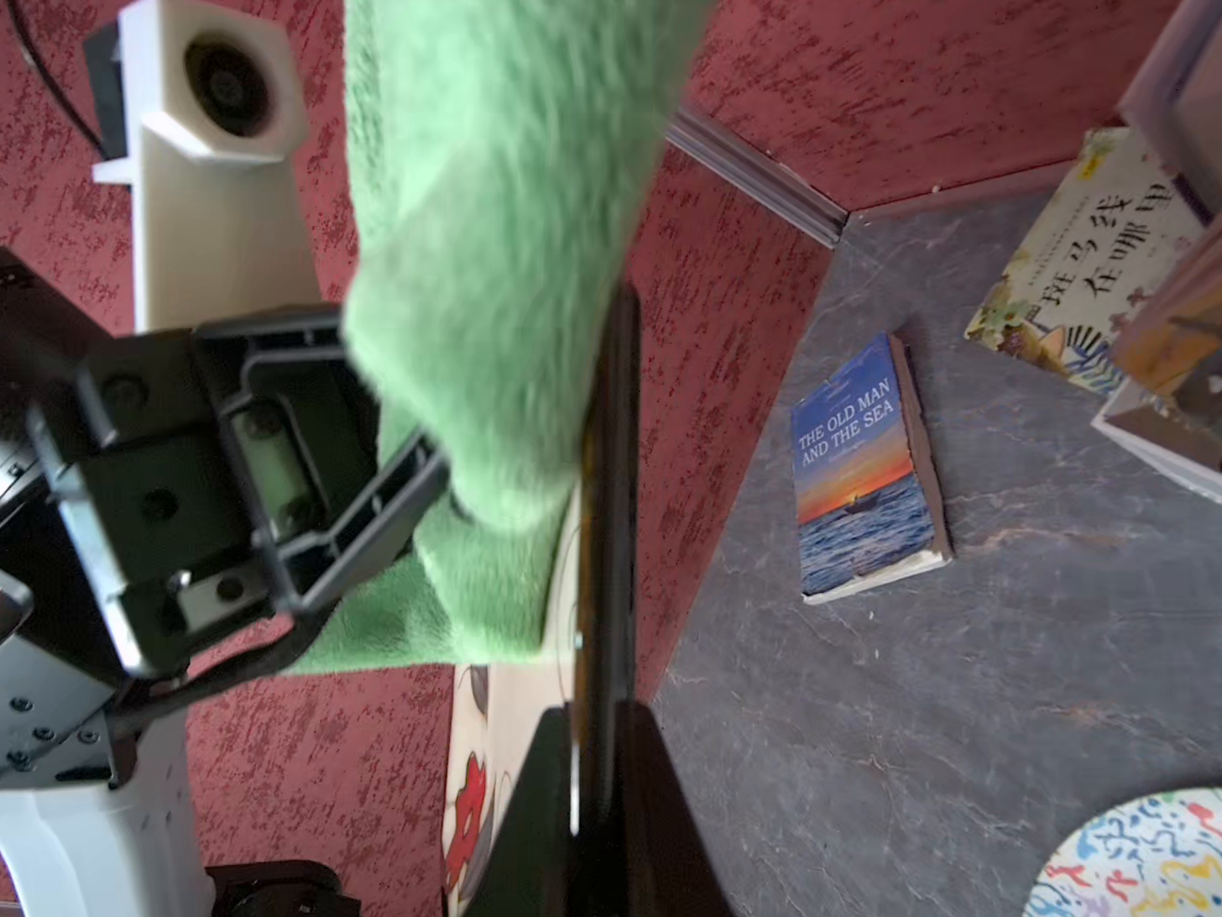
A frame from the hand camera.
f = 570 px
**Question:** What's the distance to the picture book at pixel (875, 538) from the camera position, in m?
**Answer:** 0.490 meters

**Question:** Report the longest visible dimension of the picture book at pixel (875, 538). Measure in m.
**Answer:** 0.209 meters

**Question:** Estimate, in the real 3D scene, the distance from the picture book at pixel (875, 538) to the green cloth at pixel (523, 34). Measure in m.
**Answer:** 0.525 meters

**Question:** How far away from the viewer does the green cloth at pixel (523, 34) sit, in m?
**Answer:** 0.049 meters

